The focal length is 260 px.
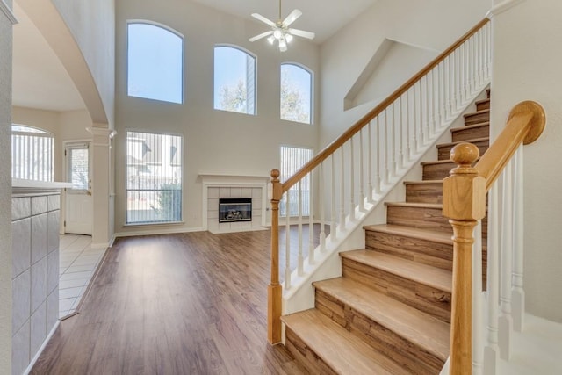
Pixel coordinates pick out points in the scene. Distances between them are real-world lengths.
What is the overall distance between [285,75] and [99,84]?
4946mm

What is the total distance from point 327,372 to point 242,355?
1.93 ft

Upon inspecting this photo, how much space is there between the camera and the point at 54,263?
1.93 metres

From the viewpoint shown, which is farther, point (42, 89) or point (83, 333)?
point (42, 89)

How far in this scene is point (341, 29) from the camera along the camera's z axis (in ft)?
22.3

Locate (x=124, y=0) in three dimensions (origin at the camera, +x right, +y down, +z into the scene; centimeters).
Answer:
(-315, -376, 519)

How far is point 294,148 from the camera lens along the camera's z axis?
24.0ft

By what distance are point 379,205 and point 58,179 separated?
676 centimetres

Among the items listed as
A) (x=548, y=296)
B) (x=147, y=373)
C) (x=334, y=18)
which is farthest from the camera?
(x=334, y=18)

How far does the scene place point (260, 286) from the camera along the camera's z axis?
2754 millimetres

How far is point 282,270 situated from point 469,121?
2.70 m

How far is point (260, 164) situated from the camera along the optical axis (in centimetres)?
670

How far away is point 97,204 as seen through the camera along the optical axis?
4285mm

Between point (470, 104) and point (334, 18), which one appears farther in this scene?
point (334, 18)

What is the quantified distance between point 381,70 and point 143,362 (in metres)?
6.67

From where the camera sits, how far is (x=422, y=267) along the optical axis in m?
1.65

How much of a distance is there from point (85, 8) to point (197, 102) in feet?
11.2

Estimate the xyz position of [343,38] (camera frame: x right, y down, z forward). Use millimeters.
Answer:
(1637, -3892, 6742)

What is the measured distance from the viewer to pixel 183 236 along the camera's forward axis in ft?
17.4

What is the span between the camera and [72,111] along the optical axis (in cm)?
574

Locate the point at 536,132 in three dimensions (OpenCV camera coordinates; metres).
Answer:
(1.13, -0.24, 1.14)

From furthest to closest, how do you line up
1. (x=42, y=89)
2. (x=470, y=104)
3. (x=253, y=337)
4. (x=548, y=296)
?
(x=42, y=89), (x=470, y=104), (x=253, y=337), (x=548, y=296)
